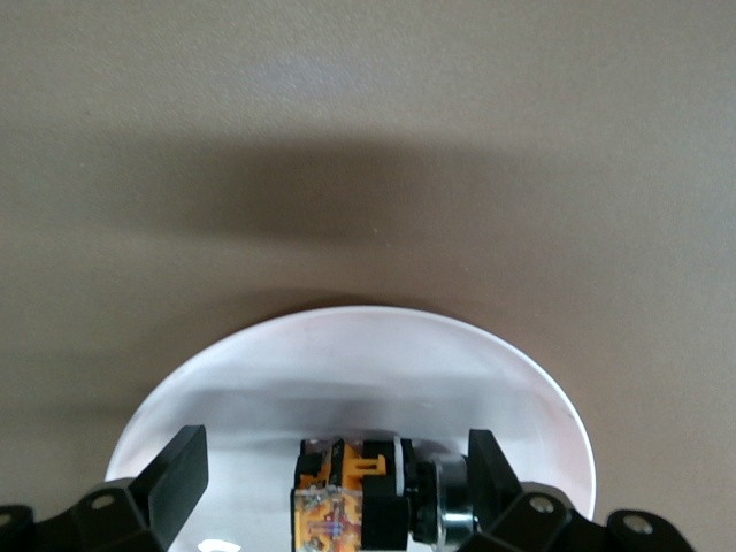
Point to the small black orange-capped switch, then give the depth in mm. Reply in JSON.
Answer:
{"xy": [368, 506], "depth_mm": 151}

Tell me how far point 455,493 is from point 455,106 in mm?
133

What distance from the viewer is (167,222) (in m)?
0.147

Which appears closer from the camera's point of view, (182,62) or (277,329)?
(182,62)

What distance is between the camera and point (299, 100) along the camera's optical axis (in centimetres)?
13.8

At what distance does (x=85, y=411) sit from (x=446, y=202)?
0.504 ft

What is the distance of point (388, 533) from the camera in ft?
0.505

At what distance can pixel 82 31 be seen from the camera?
0.128 m

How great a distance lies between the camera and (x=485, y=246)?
6.22 inches

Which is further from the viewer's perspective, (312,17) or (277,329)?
(277,329)

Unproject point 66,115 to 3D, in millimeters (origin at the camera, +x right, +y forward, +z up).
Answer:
(-93, 134, 49)

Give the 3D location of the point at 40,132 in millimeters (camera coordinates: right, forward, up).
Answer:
(-101, 135, 44)

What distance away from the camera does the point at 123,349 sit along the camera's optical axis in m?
0.159

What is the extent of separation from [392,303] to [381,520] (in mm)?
75

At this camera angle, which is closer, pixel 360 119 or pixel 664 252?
pixel 360 119

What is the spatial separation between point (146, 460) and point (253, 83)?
5.51 inches

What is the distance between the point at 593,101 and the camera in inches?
5.73

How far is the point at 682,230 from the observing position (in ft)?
0.532
